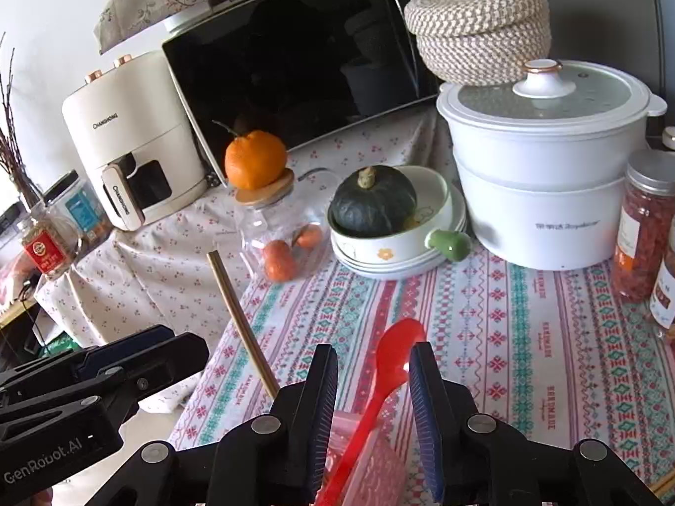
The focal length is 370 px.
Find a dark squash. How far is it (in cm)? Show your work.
Position in the image: (373, 203)
Endpoints: (332, 201), (416, 201)
Size in the image = 416 − 332 = 84 px
Real size ≈ 10.2 cm
Depth = focal length × real size / size in the image = 370 × 10.2 / 84 = 44.9 cm
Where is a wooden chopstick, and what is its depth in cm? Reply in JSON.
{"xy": [241, 322], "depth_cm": 22.8}
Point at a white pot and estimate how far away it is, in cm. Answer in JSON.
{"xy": [563, 129], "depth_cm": 26.0}
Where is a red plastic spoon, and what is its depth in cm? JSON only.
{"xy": [392, 353], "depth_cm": 19.7}
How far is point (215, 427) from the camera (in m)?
0.344
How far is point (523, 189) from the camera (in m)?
0.320
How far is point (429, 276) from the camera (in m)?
0.439
